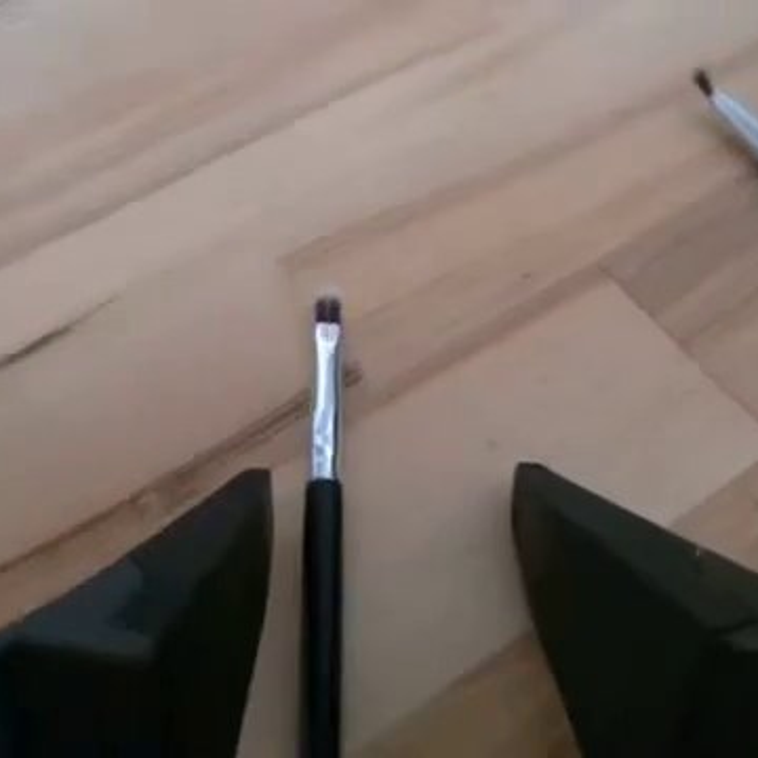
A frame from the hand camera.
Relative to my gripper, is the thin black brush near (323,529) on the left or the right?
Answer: left
